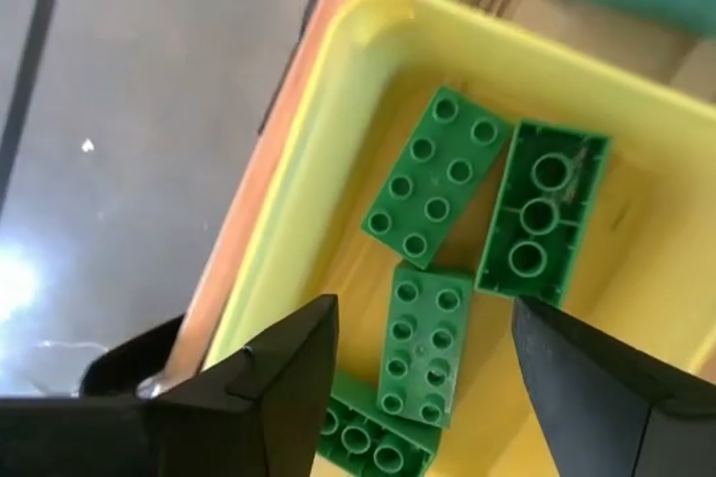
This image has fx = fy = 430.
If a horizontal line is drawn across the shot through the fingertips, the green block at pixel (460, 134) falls above it.
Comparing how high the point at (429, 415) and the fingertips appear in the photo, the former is lower.
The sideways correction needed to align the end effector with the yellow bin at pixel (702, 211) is 0.09m right.
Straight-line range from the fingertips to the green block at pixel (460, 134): 0.08m.
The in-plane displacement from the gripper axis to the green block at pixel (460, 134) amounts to 0.01m right and 0.04m up.
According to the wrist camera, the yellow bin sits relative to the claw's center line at 0.02m up.
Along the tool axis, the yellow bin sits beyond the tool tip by 0.04m.
